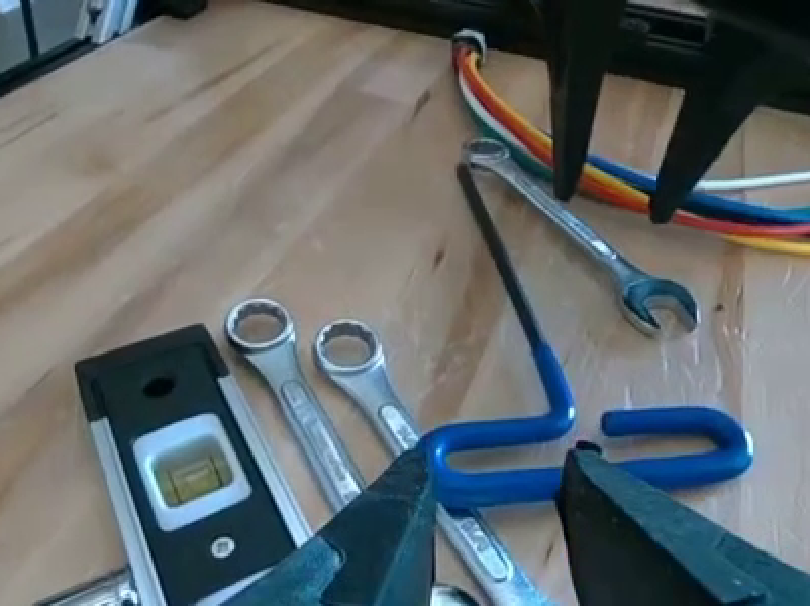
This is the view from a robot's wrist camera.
- Tell me the sideways offset of the black-silver bar at pixel (x=188, y=465) relative to the end effector. (Unit: mm)
= 76 left
- How far forward, along the gripper's axis, is the black-silver bar at pixel (x=188, y=465) from the tips of the jaws? (Unit: mm)
= 54
